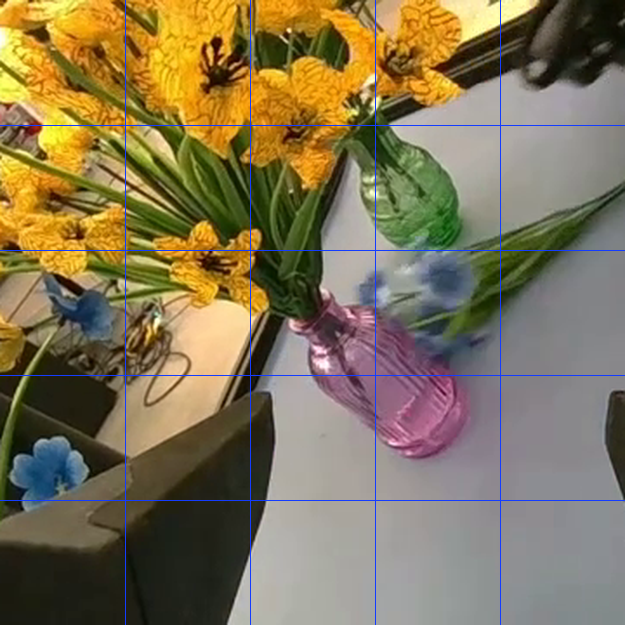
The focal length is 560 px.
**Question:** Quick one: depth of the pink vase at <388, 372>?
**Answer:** 328 mm

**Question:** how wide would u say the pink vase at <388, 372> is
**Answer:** 58 mm

